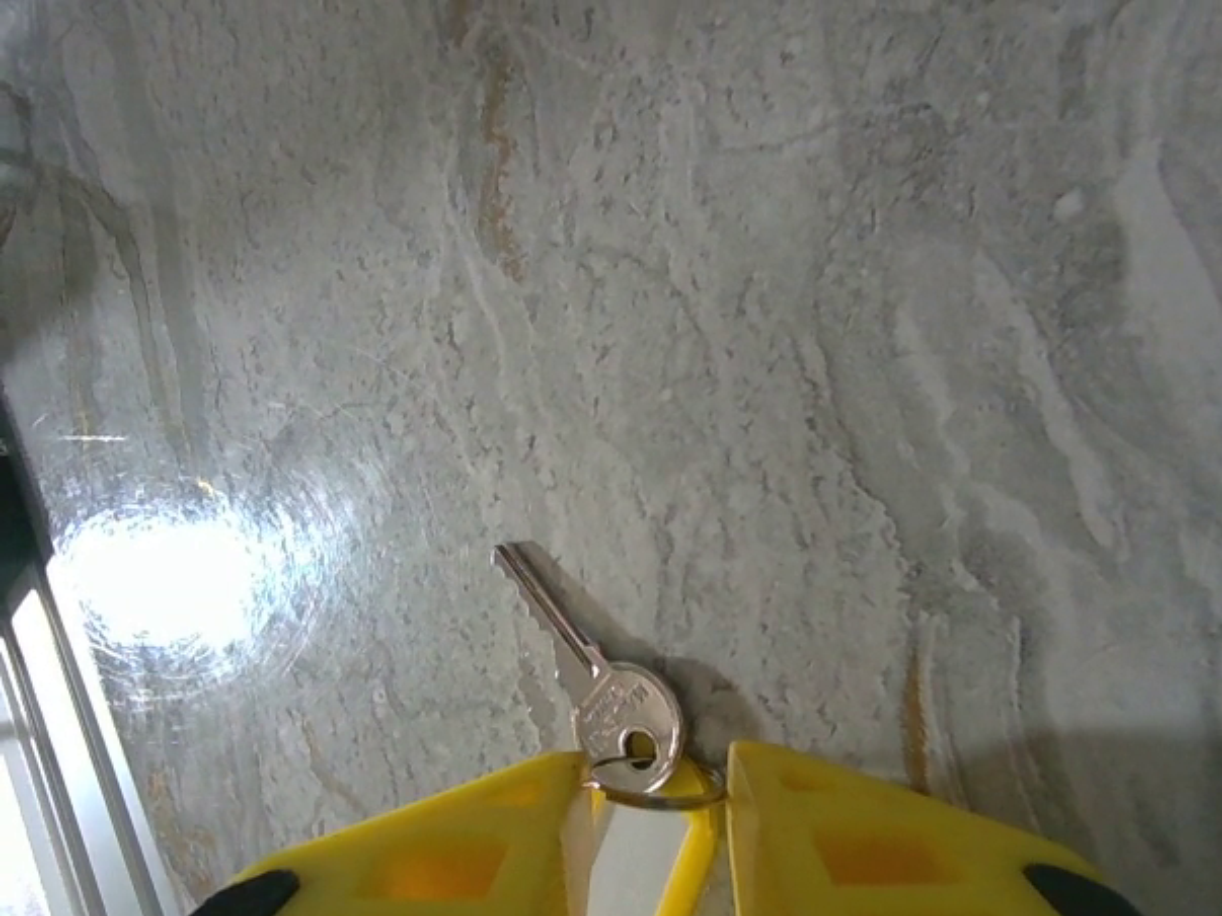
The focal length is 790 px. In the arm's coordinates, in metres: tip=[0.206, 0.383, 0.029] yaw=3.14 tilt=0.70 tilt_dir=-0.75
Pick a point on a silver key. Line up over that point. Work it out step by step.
Silver key: pixel (604, 688)
Going straight down, the gripper lands at: (706, 756)
Gap right in the image: about -0.016 m
Gap up in the image: about 0.007 m
Image right, in the arm's axes = (cos(yaw), sin(yaw)) = (cos(3.14), sin(3.14)) = (-1.000, 0.002)
Image up, in the arm's axes = (-sin(yaw), cos(yaw)) = (-0.002, -1.000)
Move = gap right * image right + gap up * image up = -0.016 * (-1.000, 0.002) + 0.007 * (-0.002, -1.000) = (0.016, -0.007) m
New position = tip + move = (0.206, 0.383) + (0.016, -0.007) = (0.222, 0.376) m
Distance to move = sqrt(0.016^2 + (-0.007)^2) = 0.017 m
Lined up before the move (within 0.02 m)? 0.017 < 0.02, so yes
